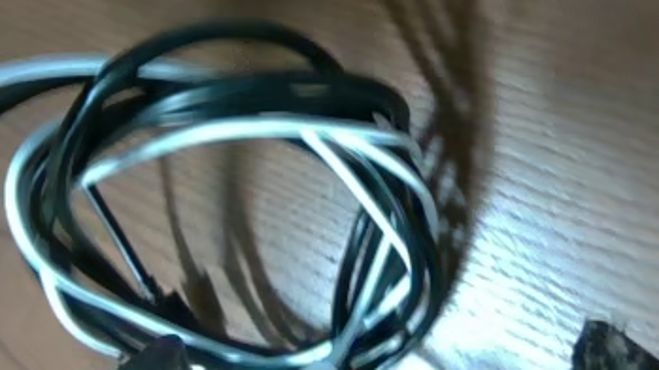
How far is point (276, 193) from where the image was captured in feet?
0.685

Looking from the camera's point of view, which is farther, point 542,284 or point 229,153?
point 229,153

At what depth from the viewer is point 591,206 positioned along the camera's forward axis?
0.162 meters

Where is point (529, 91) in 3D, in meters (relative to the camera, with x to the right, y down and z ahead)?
(0.055, -0.026, 0.165)

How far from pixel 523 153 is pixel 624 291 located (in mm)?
46

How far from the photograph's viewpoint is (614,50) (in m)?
0.153

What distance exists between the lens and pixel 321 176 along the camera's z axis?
0.655 ft

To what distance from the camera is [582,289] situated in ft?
0.549

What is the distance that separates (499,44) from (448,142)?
3.1 cm

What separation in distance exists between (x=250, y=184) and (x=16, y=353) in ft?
0.529

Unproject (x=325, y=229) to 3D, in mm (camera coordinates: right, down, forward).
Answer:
(-1, 15, 202)

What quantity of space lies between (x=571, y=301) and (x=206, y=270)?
128mm

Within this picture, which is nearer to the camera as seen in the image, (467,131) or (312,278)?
(467,131)

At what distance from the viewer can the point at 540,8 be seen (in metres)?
0.160

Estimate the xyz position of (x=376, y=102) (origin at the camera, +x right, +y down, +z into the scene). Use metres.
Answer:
(0.011, -0.019, 0.144)

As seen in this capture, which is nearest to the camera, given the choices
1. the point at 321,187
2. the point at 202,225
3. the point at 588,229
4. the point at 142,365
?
the point at 142,365

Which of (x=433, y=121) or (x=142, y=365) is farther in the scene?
(x=433, y=121)

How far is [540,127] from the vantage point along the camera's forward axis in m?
0.165

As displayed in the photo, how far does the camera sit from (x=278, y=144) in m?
0.205

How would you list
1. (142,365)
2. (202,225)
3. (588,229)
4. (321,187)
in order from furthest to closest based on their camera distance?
(202,225) → (321,187) → (588,229) → (142,365)

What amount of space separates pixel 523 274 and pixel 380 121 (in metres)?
0.067

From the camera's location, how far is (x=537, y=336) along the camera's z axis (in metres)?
0.176

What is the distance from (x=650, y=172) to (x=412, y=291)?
7.1 cm
